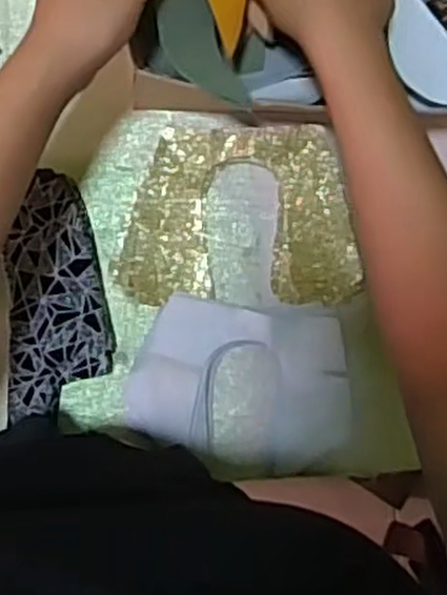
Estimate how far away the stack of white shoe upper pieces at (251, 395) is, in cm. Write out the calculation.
Endpoints: (123, 388), (350, 388)
Physical size ≈ 16.0 cm
Size in pixels = 350 − 123 = 227 px
Focal length ≈ 820 px
Distance = focal length × physical size / size in pixels = 820 × 16.0 / 227 = 57.8 cm
